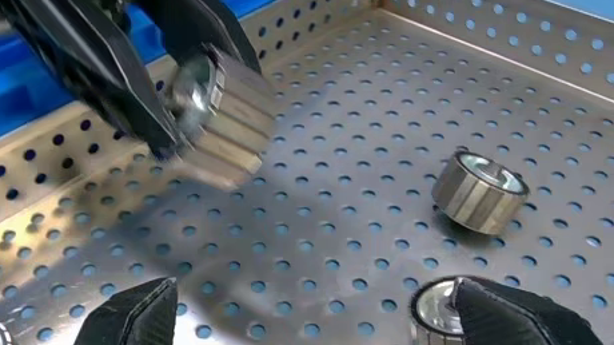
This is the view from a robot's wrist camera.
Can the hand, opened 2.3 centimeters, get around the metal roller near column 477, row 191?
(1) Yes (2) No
2
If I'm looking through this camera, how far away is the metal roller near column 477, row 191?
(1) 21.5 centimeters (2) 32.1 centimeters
1
